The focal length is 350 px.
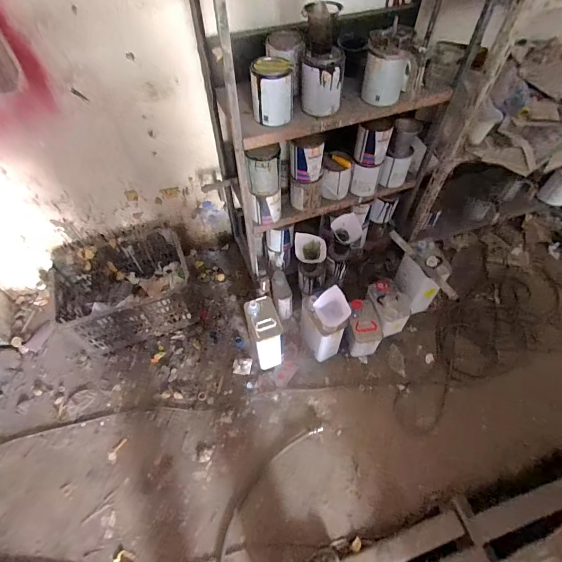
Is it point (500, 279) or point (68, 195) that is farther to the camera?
point (500, 279)

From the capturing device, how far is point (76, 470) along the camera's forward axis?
1.206 metres

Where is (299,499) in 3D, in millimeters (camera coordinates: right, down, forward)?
(60, 724, 1143)

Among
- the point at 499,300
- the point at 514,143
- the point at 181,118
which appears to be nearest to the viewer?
the point at 181,118

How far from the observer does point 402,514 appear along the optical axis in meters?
1.131

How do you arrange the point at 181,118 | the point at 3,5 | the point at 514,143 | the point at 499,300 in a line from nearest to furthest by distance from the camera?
the point at 3,5 → the point at 181,118 → the point at 514,143 → the point at 499,300

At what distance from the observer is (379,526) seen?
110.8 centimetres

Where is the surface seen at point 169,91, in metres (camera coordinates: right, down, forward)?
(-0.350, -0.597, 1.085)

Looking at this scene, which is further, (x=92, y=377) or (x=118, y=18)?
(x=92, y=377)

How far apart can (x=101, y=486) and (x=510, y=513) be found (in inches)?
54.09

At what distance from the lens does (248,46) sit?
965mm

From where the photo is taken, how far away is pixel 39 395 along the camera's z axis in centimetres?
132.9

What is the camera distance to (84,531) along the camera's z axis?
110.9 centimetres

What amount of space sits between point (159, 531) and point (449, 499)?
950 millimetres

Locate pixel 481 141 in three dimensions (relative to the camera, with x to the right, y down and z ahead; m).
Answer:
(0.717, -0.498, 1.236)

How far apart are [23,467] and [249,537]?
2.670ft

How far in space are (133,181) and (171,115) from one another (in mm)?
307

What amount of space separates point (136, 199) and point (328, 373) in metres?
1.041

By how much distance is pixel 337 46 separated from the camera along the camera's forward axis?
871mm

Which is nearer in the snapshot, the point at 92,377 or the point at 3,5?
the point at 3,5

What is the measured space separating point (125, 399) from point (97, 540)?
43.4cm

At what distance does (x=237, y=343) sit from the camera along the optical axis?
4.804ft

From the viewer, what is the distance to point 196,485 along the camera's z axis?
116.5cm
